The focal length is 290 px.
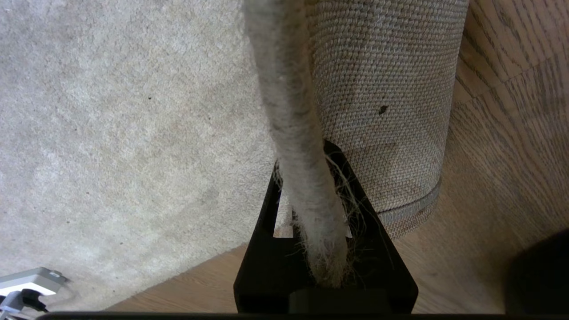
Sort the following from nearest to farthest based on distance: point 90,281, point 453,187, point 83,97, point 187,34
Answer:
1. point 187,34
2. point 83,97
3. point 453,187
4. point 90,281

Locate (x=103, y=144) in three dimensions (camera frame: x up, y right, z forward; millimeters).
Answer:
(23, -204, 327)

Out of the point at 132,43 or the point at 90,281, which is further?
the point at 90,281

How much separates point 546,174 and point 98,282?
0.786 meters

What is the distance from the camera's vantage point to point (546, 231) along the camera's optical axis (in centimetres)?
42.4

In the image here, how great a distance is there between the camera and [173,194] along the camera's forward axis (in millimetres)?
386

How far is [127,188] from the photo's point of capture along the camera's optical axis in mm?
380

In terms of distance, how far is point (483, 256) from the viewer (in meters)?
0.474

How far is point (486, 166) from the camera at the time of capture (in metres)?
0.340

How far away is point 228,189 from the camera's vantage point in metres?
0.372

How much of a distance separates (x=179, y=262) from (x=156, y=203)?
16.8 cm

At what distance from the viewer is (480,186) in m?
0.364

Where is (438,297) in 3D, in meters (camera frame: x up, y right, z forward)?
(-0.269, 0.313, 0.583)

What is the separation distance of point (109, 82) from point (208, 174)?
0.465 ft

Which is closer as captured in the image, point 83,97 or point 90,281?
point 83,97

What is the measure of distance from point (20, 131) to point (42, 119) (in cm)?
3.9

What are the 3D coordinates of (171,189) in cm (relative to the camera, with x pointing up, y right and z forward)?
(-3.1, -14.6, 37.8)

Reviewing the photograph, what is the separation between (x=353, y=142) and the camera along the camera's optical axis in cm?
15.1

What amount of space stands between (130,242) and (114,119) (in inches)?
10.29

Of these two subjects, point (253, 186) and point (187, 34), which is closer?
point (187, 34)

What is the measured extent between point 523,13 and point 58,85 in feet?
1.339

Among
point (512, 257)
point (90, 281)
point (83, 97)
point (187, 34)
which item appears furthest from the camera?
point (90, 281)

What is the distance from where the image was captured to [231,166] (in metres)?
0.343
